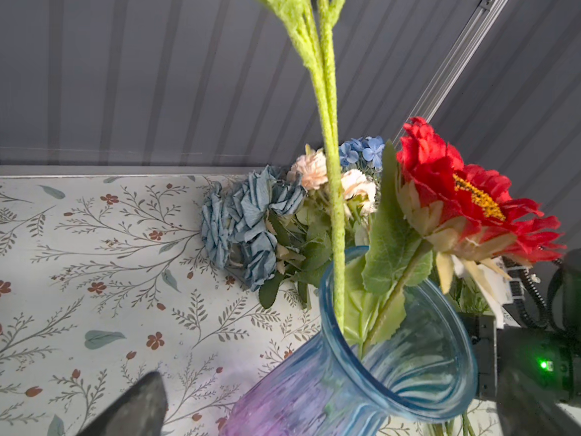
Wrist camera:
> To keep the red daisy-like flower at pixel x=459, y=208 in view, which half of the photo should you cover, the right or left?
left
> Copying the photo's arrangement of the vase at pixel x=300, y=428 and the red daisy-like flower at pixel x=459, y=208 onto a shelf, which side would the vase occupy, left or right?
left
